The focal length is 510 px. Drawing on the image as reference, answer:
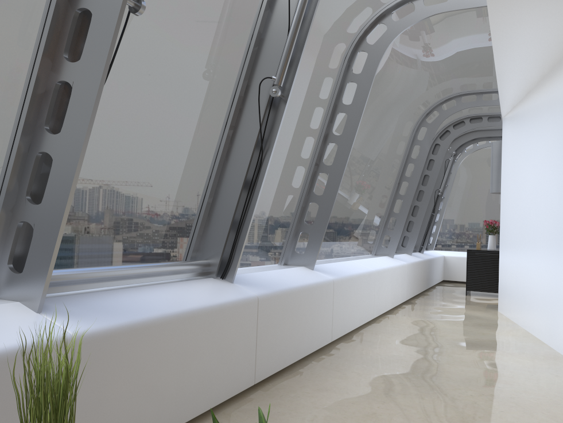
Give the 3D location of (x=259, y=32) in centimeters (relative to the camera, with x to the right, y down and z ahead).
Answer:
(-14, -116, 331)

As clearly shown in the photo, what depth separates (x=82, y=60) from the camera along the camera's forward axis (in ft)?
6.55

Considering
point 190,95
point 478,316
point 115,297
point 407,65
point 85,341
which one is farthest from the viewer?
point 478,316

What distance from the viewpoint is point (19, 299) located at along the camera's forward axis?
6.81 ft

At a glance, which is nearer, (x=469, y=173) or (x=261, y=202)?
(x=261, y=202)

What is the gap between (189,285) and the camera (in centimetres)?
307

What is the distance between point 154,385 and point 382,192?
5.54 metres

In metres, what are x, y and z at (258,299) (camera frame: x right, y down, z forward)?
(-0.15, 0.58, 3.36)

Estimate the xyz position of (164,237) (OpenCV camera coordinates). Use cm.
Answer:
(-72, 16, 316)

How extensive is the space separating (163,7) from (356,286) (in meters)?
3.66

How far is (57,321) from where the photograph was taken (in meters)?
2.02

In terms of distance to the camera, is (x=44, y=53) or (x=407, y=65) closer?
(x=44, y=53)

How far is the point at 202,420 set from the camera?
9.26ft

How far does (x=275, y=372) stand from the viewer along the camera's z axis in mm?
3615

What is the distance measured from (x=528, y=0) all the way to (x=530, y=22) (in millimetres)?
452

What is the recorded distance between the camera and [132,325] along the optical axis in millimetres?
2259

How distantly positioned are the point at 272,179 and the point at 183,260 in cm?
115

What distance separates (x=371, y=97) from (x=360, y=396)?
3476 mm

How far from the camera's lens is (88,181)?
2.48 m

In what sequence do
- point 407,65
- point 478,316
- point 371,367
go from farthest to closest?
1. point 478,316
2. point 407,65
3. point 371,367

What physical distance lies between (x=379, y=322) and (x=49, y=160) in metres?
4.83

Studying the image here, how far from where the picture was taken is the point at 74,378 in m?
0.86

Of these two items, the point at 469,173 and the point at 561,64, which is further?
the point at 469,173
